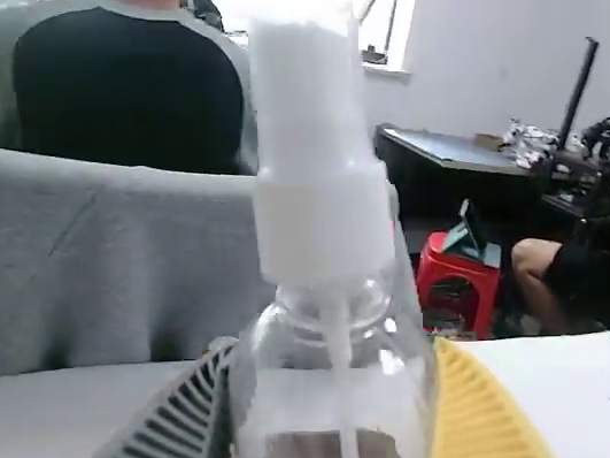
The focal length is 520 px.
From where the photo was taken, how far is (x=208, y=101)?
31.63 inches

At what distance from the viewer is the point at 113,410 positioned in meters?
0.44

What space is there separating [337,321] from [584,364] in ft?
1.91

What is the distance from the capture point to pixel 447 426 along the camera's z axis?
0.395 feet

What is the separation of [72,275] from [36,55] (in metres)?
0.42

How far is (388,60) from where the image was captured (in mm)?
2868

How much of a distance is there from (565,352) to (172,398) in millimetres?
605

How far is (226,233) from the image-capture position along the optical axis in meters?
0.50

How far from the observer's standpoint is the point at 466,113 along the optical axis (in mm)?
3062

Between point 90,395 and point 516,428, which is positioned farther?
point 90,395

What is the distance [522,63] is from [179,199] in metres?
3.06

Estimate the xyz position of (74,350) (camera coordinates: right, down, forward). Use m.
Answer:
(-0.212, 0.112, 0.480)

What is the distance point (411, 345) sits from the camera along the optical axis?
0.430 ft

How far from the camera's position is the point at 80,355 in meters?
0.48

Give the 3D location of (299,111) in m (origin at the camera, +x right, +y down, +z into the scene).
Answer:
(-0.001, -0.025, 0.111)

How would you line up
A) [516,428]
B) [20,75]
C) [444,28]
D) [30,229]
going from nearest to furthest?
[516,428] < [30,229] < [20,75] < [444,28]

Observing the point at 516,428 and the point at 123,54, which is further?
the point at 123,54

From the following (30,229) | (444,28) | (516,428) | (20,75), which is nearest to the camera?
(516,428)

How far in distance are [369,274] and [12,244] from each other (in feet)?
1.35

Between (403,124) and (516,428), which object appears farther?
(403,124)

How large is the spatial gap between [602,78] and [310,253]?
3.40 metres

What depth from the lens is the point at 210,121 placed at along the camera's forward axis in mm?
812

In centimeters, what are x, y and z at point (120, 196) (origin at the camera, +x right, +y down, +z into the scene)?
(-15.7, -2.8, 44.4)
